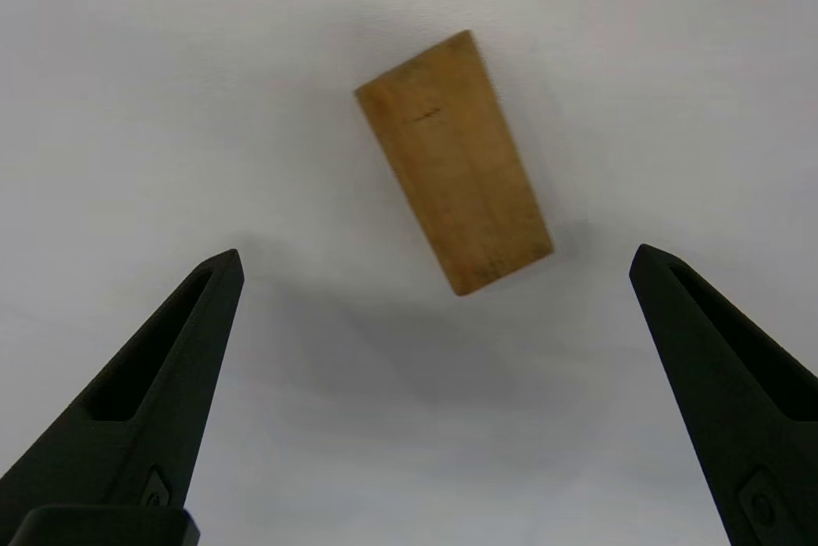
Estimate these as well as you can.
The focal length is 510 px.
| the rectangular block near (427,102) width | 3 centimeters. |
| viewer distance to the rectangular block near (427,102) | 13 centimeters. |
| the rectangular block near (427,102) real-world length | 7 centimeters. |
